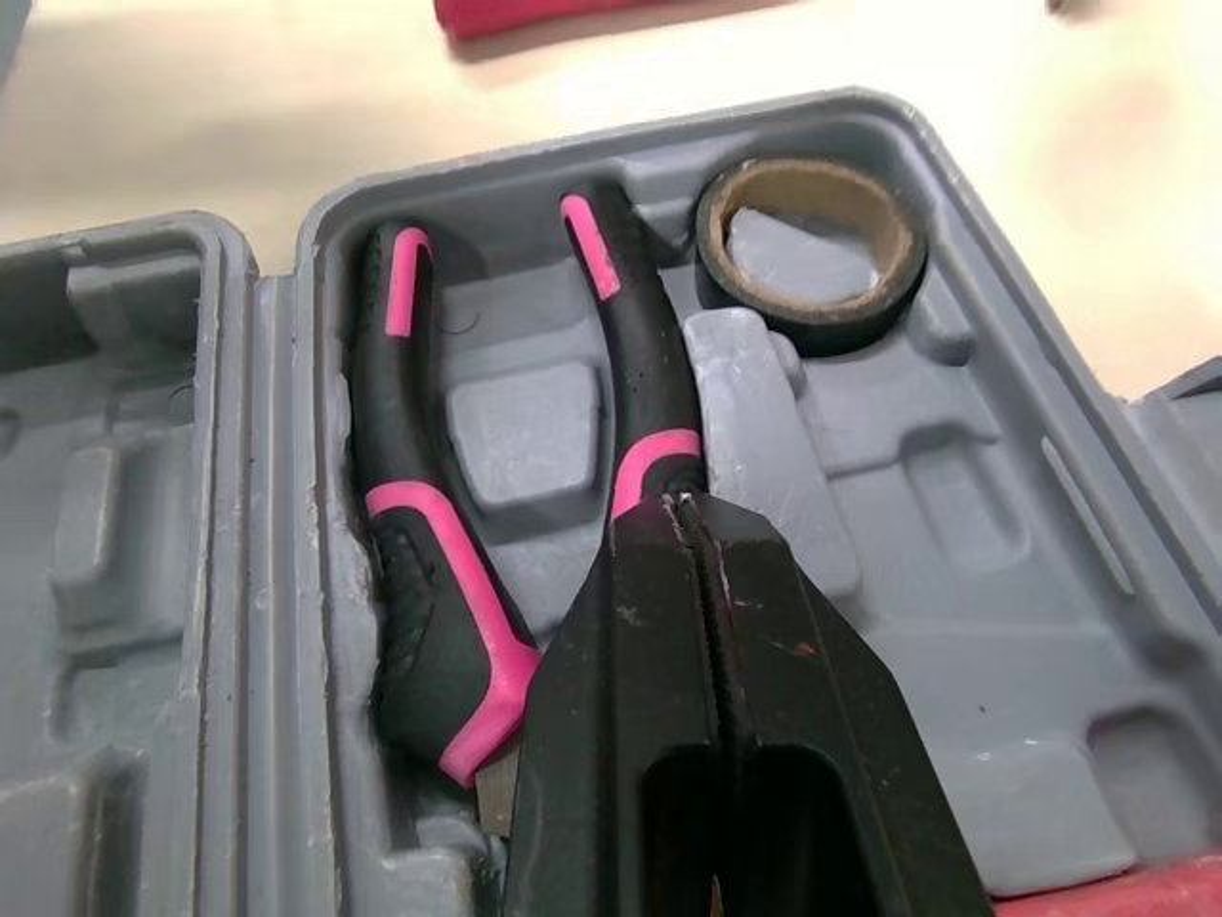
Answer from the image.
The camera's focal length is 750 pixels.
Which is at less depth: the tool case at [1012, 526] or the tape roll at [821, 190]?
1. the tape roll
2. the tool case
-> 2
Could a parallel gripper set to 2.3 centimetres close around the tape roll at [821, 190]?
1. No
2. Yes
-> 1
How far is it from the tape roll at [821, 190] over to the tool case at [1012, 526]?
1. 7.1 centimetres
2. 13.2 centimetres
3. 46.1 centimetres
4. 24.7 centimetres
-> 1
